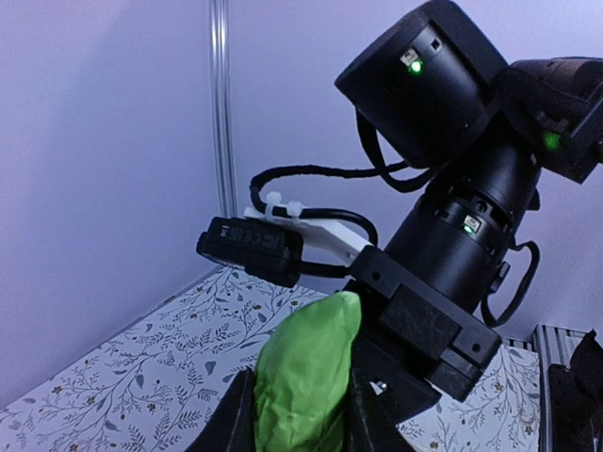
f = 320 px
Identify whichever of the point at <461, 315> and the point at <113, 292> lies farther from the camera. The point at <113, 292>, by depth.
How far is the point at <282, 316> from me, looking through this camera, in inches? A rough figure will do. Roughly 23 inches.
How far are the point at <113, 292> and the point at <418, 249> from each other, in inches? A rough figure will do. 23 inches
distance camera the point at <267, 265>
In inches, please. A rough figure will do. 6 inches.
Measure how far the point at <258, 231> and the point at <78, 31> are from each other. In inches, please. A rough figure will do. I get 20 inches.
